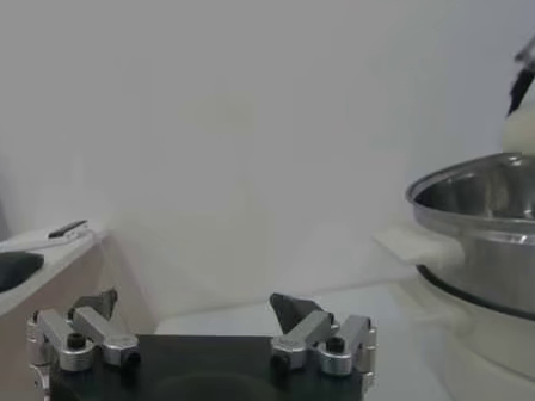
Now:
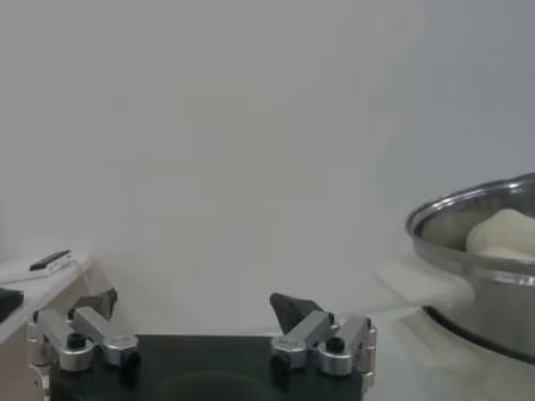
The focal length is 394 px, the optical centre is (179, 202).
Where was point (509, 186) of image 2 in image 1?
[510, 159]
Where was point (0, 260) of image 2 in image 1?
[21, 230]
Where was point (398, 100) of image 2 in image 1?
[409, 75]
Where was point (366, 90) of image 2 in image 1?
[377, 64]
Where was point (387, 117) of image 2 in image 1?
[398, 92]
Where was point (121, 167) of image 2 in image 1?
[135, 141]
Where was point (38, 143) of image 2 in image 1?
[57, 117]
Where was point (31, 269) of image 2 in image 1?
[50, 236]
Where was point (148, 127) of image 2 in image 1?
[162, 101]
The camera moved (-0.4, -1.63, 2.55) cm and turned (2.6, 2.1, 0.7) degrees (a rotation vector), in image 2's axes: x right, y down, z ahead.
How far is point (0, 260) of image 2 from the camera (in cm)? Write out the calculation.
Same point in image 1: (21, 230)
Lens distortion: small
Corrected for the turn = (21, 230) rotated by (-2.6, -2.1, -0.7) degrees = (4, 251)
Shift in y = 251 − 260 = -9 px, too small to triangulate
Depth ≈ 76.5 cm
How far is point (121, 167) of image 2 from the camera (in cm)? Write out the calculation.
Same point in image 1: (135, 141)
Lens distortion: small
Corrected for the turn = (135, 141) rotated by (-2.6, -2.1, -0.7) degrees = (120, 160)
Shift in y = 160 − 167 = -7 px, too small to triangulate
Depth ≈ 70.1 cm
